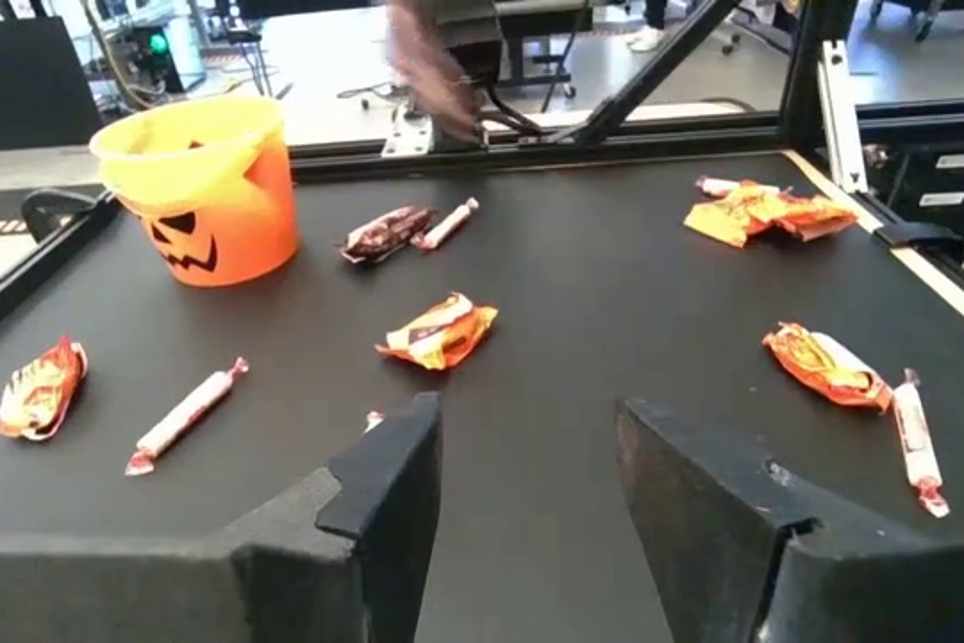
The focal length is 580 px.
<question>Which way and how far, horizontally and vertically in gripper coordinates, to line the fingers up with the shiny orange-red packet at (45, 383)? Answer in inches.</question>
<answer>left: 11.0, down: 3.9</answer>
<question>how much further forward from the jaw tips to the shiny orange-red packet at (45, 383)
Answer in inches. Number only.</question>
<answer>8.9</answer>
